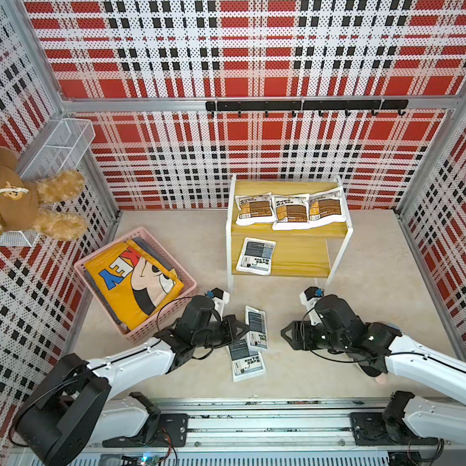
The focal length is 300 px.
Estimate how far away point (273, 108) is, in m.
0.91
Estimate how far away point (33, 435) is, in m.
0.42
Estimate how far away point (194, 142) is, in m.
1.05
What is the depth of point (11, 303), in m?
0.73
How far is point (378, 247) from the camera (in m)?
1.12
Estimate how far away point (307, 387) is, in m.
0.82
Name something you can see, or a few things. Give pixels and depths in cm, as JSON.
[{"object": "black hook rail", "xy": [373, 105], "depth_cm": 90.6}]
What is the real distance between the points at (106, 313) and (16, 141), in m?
0.50
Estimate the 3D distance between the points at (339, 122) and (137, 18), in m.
0.64
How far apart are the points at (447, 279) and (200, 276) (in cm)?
84.1
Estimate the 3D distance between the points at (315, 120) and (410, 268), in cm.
60.4
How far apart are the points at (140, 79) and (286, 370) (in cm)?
91.6
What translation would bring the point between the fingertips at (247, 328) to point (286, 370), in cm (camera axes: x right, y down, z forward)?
10.4, 10.8, -1.5
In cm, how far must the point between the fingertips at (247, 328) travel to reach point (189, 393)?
22.6
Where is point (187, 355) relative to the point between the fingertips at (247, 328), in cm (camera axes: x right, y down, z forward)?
-13.0, 0.0, -19.2
